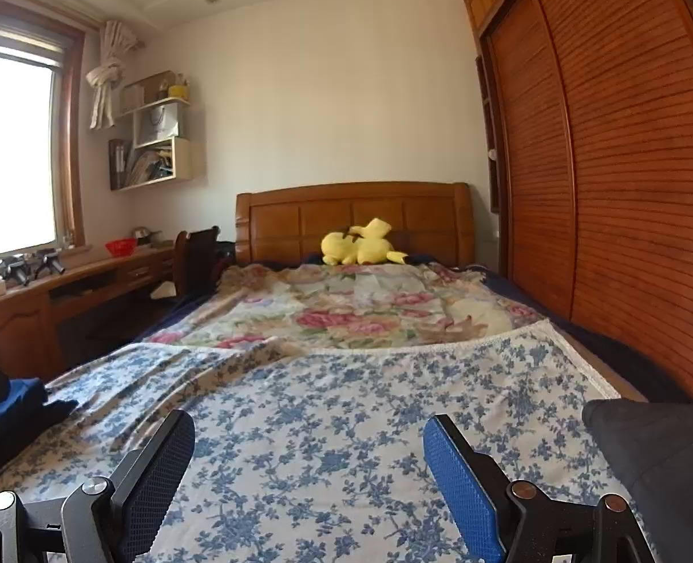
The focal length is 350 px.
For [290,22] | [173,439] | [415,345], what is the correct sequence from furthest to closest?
[290,22] → [415,345] → [173,439]

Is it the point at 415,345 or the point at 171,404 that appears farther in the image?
the point at 415,345

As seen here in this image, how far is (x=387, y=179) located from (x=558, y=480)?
1.966 meters

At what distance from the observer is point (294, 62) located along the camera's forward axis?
1977 mm

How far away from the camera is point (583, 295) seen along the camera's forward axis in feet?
3.192

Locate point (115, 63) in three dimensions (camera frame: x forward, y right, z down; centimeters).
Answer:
(154.7, -137.6, -144.5)

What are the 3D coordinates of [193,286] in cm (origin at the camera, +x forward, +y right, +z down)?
(158.1, -73.2, 1.3)

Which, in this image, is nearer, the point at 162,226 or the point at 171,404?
the point at 171,404

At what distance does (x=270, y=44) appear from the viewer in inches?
76.76

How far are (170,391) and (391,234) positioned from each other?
5.261 feet

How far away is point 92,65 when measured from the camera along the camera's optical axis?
5.063ft

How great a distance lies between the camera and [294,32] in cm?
192.7

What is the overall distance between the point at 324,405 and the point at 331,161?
1.759 m

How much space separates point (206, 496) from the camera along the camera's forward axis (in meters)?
0.397

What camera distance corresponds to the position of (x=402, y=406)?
64.4cm

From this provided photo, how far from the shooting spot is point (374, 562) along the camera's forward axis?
28.9cm

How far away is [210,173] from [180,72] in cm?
84.7

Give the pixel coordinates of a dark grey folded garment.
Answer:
[685, 480]
